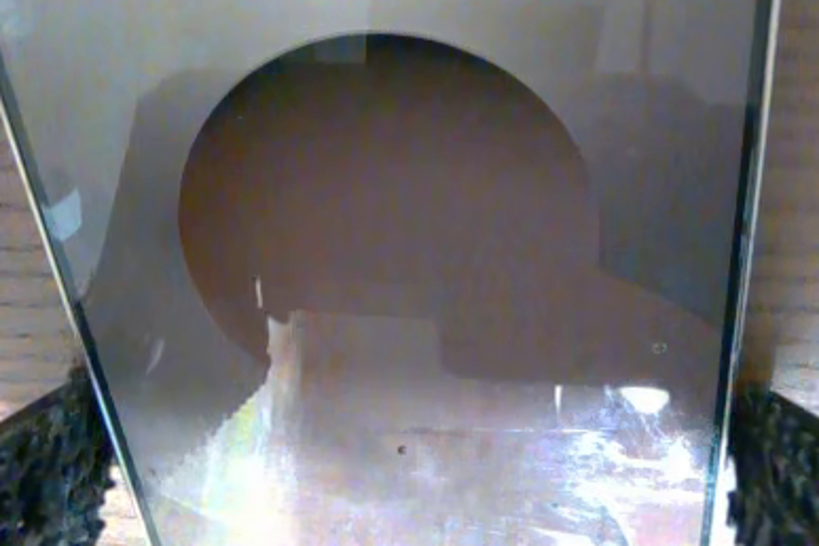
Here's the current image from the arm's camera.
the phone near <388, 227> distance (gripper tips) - 0.035 m
